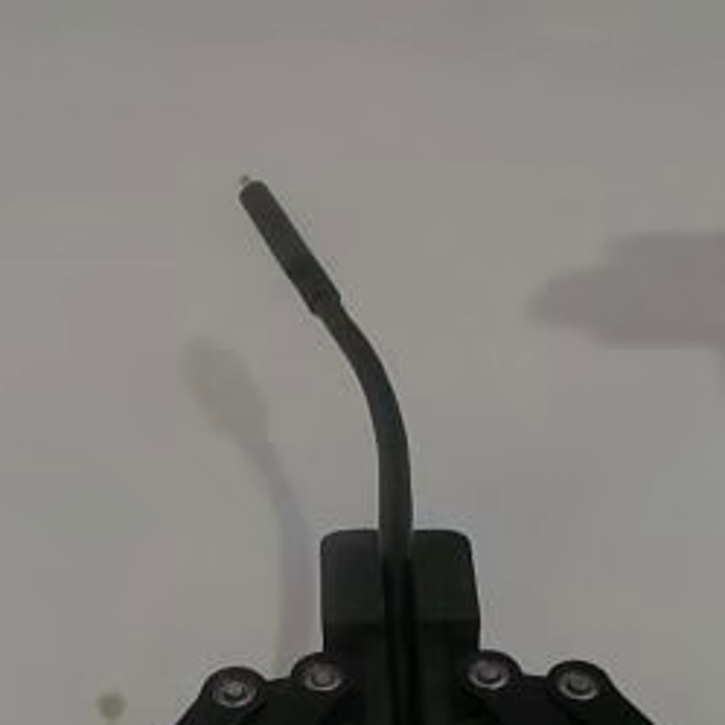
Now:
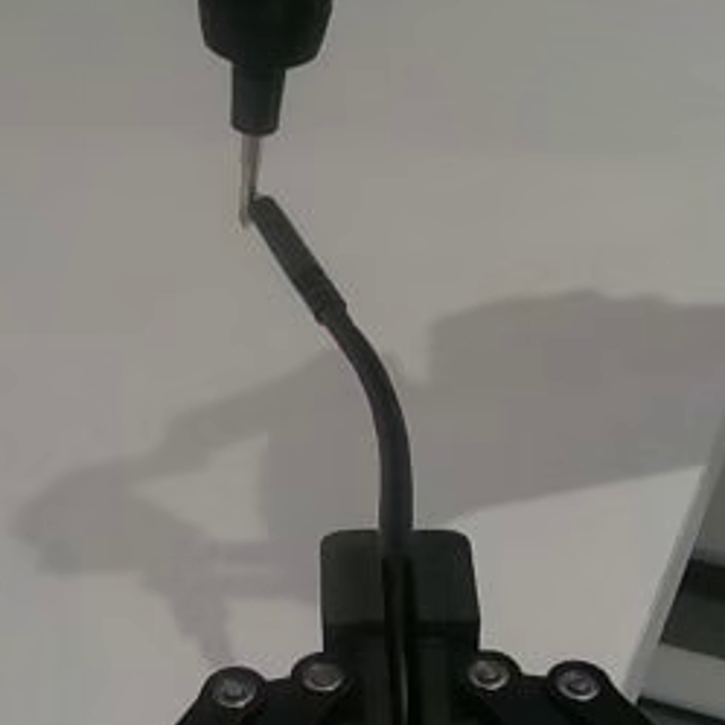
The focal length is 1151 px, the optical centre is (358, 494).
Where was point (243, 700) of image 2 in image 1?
on the gripper
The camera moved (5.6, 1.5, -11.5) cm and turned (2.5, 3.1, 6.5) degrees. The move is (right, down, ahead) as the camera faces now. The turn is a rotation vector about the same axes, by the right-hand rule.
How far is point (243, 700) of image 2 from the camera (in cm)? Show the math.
In image 1: it moves with the camera, so can't triangulate
Estimated depth: about 14.6 cm
